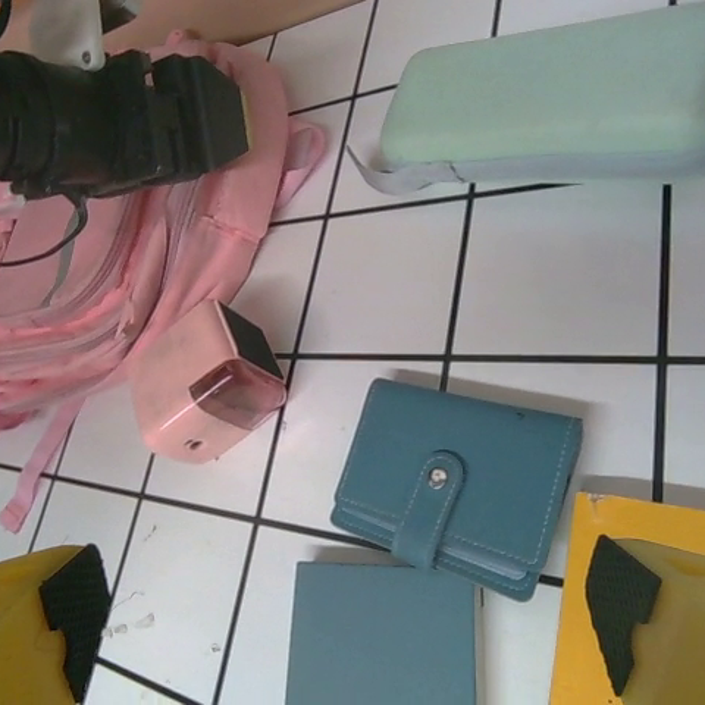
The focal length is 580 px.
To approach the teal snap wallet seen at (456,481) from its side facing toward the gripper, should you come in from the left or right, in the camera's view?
left
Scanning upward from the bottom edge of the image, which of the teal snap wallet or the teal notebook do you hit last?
the teal snap wallet
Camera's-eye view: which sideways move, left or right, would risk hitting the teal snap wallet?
right
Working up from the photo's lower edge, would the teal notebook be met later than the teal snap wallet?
no
